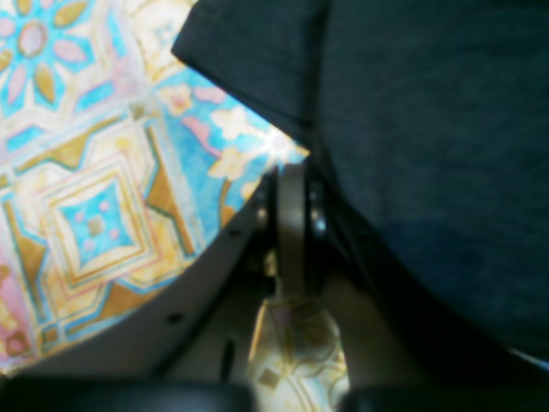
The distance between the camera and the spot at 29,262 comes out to 15.3 cm.
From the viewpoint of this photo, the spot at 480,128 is 10.8 cm away.
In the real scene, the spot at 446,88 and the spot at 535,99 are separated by 3.0 cm, point to point.
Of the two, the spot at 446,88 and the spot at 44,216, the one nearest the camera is the spot at 446,88.
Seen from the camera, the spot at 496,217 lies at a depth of 10.7 cm.
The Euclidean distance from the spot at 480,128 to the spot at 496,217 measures 3.3 cm.
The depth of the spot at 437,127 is 11.1 cm.
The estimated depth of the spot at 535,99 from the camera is 10.4 cm.
